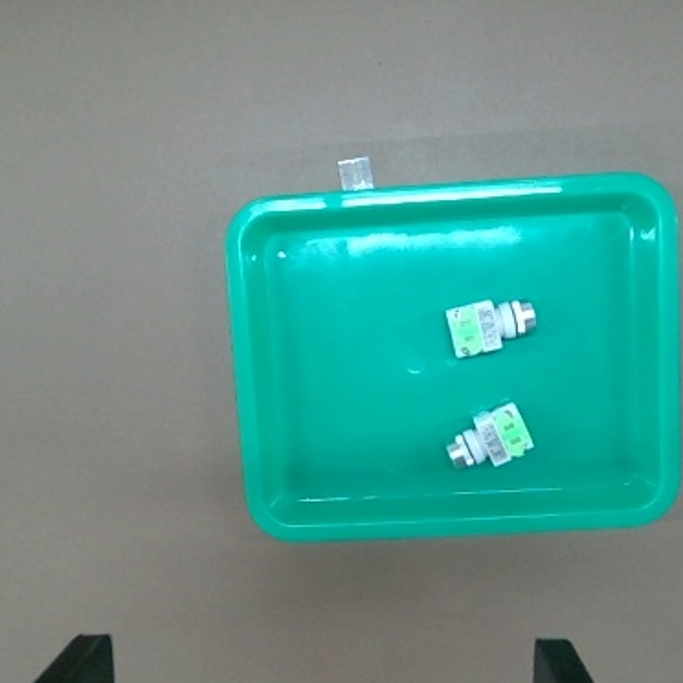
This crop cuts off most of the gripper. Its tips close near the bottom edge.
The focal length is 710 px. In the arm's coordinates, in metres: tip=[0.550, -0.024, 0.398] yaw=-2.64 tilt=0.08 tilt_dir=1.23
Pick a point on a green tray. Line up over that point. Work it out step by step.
Green tray: at (355, 390)
Where the gripper would land: (388, 390)
Offset right in the picture: about -0.025 m
Offset up in the picture: about 0.001 m
Picture right, in the arm's axes = (cos(yaw), sin(yaw)) = (cos(-2.64), sin(-2.64)) = (-0.877, -0.481)
Picture up, in the arm's axes = (-sin(yaw), cos(yaw)) = (0.481, -0.877)
Move = offset right * picture right + offset up * picture up = -0.025 * (-0.877, -0.481) + 0.001 * (0.481, -0.877) = (0.022, 0.011) m
Goal = tip + move = (0.550, -0.024) + (0.022, 0.011) = (0.572, -0.013) m
Distance to move = sqrt(0.022^2 + 0.011^2) = 0.025 m
Lined up to begin with (within 0.02 m)? 0.025 >= 0.02, so no
